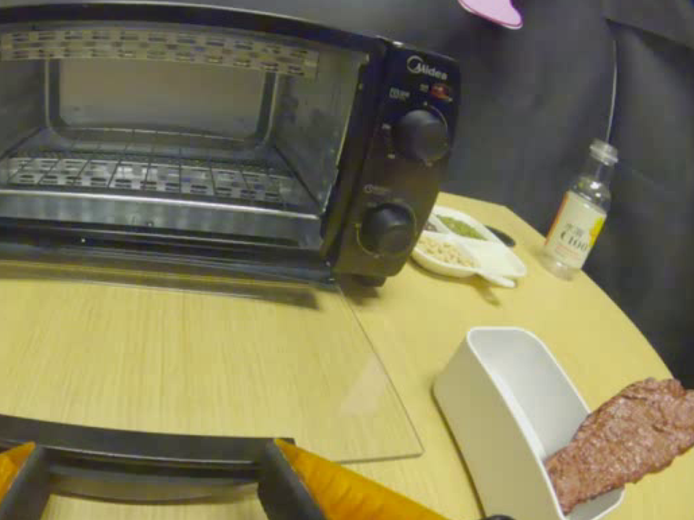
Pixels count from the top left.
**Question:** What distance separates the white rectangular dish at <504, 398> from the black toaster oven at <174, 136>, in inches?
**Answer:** 16.1 in

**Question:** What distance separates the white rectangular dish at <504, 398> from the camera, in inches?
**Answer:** 7.7 in

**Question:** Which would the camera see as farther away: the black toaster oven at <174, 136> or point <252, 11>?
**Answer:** the black toaster oven at <174, 136>

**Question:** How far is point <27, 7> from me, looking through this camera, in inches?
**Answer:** 5.9 in

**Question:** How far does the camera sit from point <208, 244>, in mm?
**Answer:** 274 mm

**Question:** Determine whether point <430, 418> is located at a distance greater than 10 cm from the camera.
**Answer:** yes

